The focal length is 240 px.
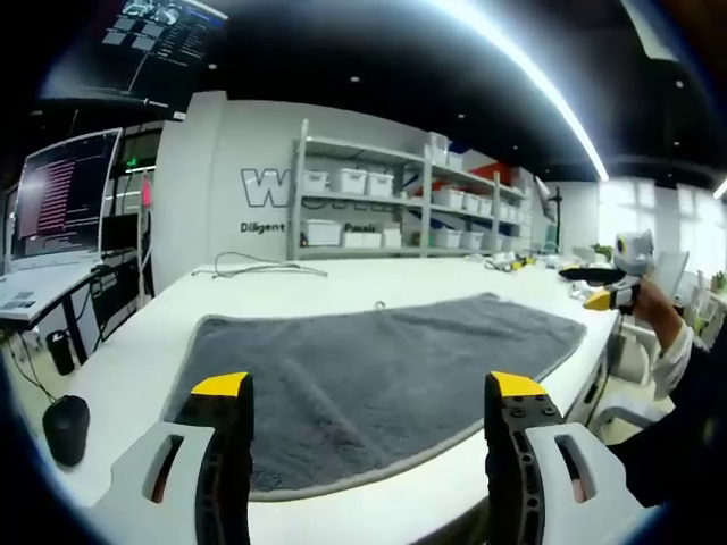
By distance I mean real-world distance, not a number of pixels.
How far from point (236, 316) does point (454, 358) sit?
1.318ft

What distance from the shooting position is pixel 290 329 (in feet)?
1.264

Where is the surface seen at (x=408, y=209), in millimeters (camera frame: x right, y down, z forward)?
(593, -925, 3399)

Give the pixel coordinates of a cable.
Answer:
(252, 268)

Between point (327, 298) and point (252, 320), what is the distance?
0.734 feet

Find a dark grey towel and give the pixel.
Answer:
(376, 362)

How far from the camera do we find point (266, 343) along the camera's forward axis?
0.331m

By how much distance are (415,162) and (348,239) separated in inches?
50.80

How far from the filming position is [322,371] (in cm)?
27.7

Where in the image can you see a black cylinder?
[67,429]

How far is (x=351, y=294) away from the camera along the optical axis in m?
0.639

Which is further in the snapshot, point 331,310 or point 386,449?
point 331,310

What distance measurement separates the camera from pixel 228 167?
2.273m

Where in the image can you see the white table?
(135, 353)

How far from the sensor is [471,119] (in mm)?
2818

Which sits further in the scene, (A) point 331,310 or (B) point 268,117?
(B) point 268,117

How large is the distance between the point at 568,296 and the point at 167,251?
314.5 centimetres

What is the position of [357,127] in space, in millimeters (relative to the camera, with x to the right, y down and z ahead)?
(-140, -1987, 2879)

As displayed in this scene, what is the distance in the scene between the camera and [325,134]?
107.17 inches

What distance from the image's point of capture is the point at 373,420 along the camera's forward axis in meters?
0.197

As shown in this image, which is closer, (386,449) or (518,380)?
(518,380)
